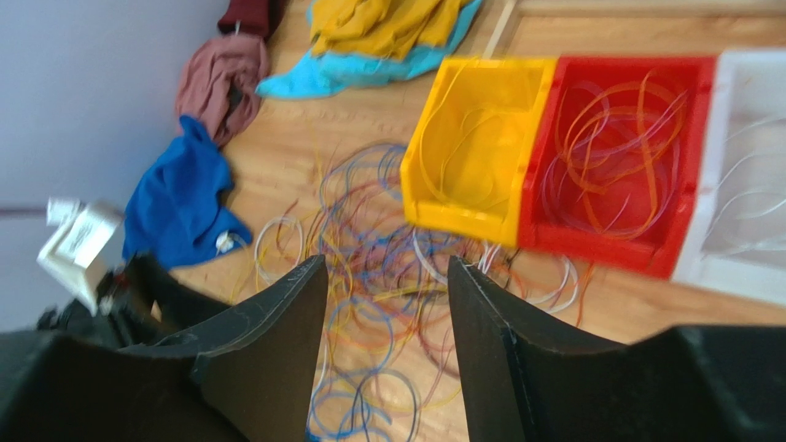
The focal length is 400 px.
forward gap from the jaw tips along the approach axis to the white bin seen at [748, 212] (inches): 5.2
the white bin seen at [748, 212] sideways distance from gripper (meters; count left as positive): -0.302
